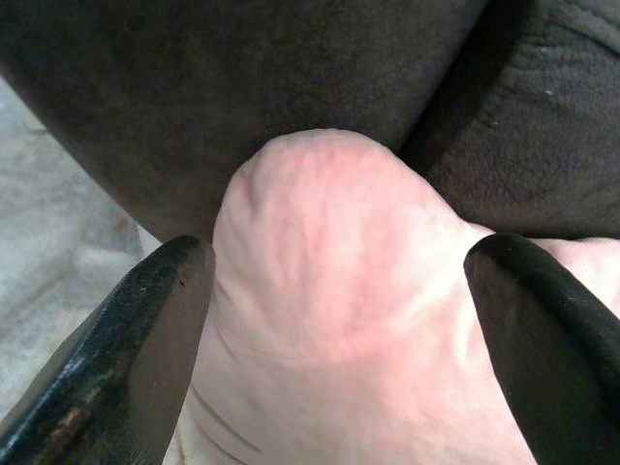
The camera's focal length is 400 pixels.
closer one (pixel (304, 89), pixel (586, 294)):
Pixel (586, 294).
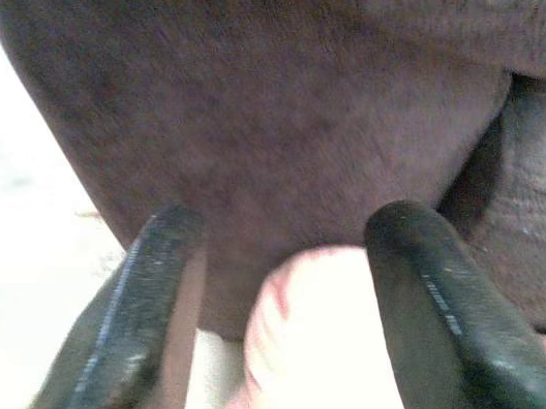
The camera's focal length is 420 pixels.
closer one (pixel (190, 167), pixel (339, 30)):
Pixel (339, 30).
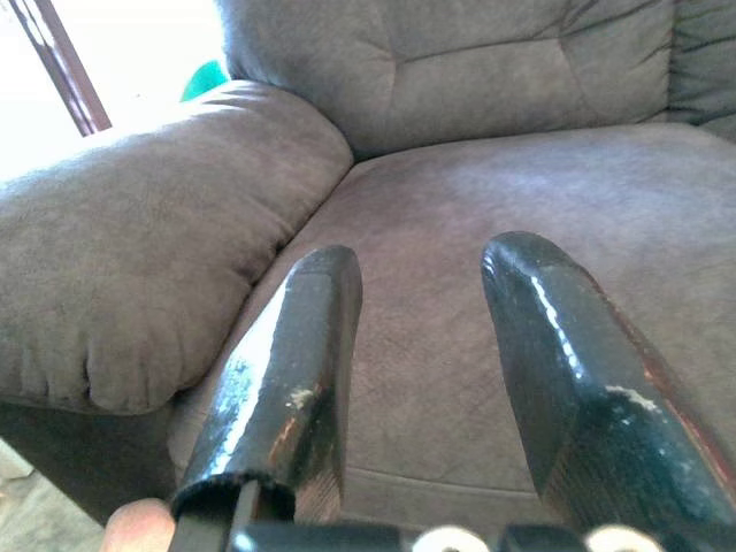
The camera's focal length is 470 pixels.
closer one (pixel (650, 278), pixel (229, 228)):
Pixel (650, 278).
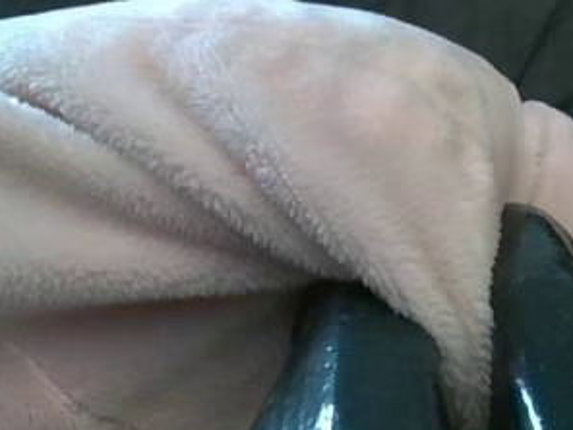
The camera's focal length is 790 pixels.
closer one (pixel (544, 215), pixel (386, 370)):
Pixel (386, 370).
